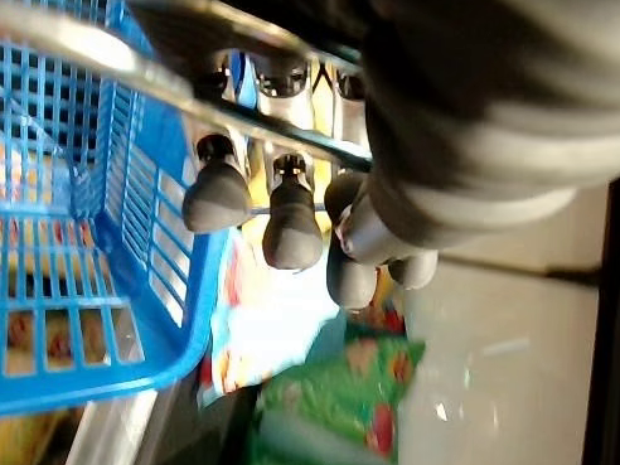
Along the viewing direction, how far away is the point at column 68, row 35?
8.2 cm
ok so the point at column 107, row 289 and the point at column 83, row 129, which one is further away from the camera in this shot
The point at column 83, row 129
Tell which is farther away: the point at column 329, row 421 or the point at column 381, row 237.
The point at column 329, row 421
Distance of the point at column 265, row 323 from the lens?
45.4 cm
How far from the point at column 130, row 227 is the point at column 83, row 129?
11.6 cm
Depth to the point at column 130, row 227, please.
30.6 cm
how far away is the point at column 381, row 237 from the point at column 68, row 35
7.9 cm
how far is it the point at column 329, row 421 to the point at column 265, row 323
16.0 cm
